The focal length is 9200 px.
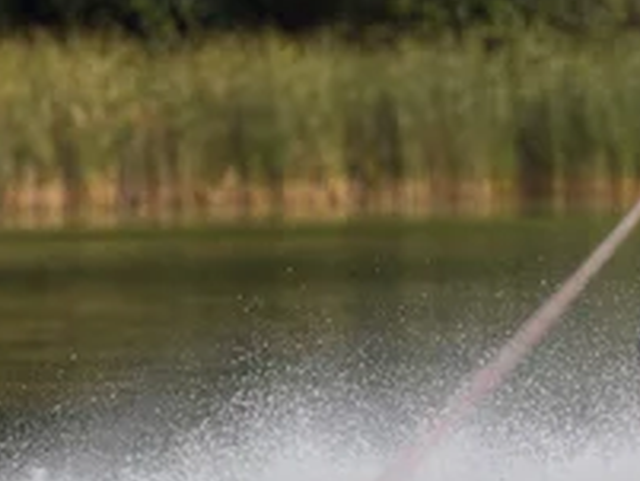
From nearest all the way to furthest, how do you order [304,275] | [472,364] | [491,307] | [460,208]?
1. [472,364]
2. [491,307]
3. [304,275]
4. [460,208]

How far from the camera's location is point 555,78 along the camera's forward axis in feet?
233

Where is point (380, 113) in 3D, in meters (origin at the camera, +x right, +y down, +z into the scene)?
(0.45, -0.95, 68.69)

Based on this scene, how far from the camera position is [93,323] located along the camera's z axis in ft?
143

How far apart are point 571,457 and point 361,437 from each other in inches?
87.7

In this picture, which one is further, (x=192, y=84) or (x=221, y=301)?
(x=192, y=84)

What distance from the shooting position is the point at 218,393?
109ft

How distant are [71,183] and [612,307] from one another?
22714 millimetres

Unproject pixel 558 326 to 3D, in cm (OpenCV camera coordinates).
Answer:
(105, 38, 4040)

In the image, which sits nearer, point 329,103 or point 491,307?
point 491,307

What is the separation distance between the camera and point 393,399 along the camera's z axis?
31352 mm

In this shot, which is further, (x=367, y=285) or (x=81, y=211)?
(x=81, y=211)

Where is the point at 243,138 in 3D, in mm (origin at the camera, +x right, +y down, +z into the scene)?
(-566, -754, 68082)

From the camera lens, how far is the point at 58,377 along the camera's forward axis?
1437 inches

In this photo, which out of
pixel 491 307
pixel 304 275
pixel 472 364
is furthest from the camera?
pixel 304 275

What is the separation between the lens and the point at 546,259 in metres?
51.8

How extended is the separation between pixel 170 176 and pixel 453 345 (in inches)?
1178

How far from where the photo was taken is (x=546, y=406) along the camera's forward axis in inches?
1185

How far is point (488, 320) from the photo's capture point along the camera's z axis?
40.7 meters

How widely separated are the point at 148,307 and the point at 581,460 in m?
28.7

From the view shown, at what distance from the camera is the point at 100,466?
1043 inches

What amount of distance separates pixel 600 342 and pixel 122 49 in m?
36.6

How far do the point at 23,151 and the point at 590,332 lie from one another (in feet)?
88.1
